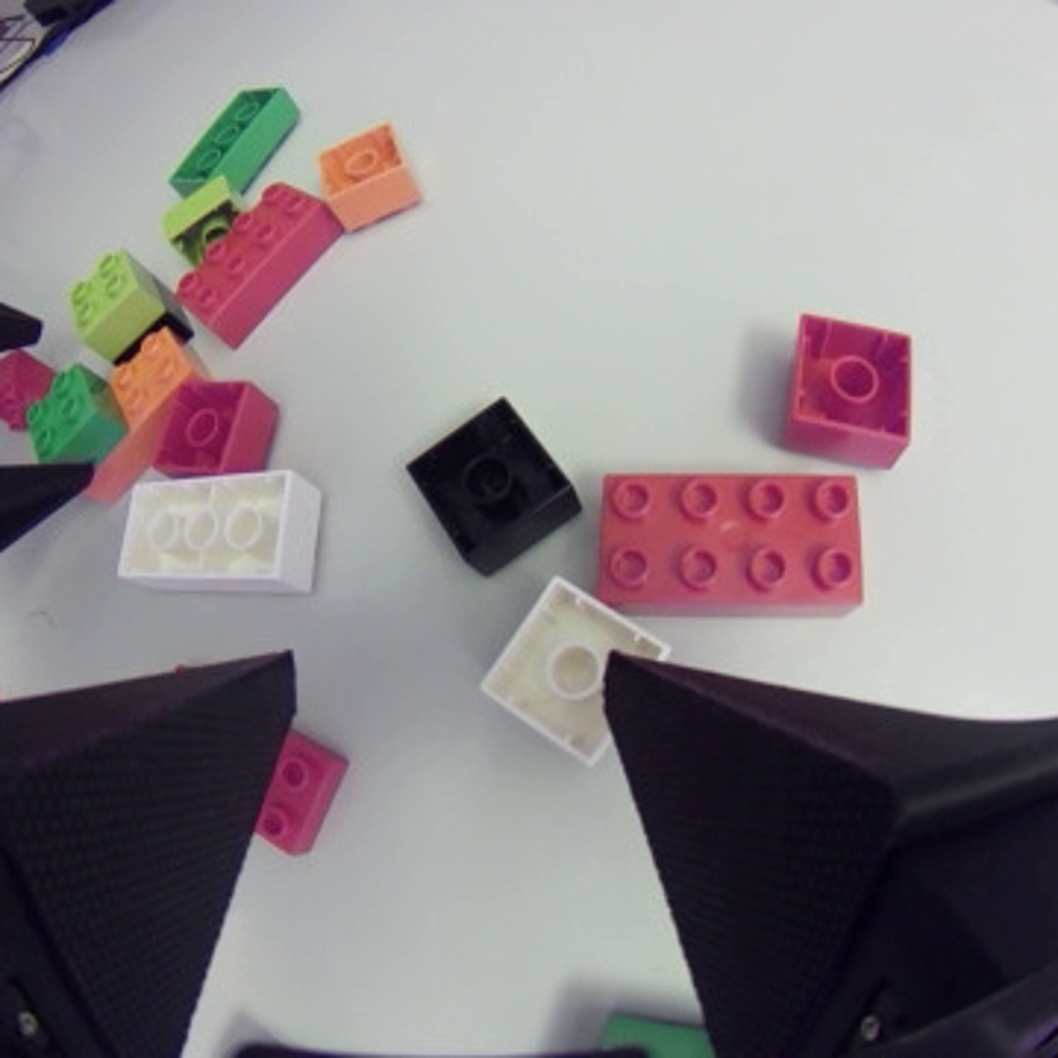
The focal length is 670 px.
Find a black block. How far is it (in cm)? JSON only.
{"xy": [495, 486], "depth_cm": 17.1}
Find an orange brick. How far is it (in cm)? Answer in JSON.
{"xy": [371, 189], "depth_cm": 22.1}
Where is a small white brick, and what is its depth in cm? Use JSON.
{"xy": [221, 530], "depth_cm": 18.7}
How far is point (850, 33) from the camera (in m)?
0.21
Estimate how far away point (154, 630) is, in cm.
20.9
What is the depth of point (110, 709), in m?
0.07
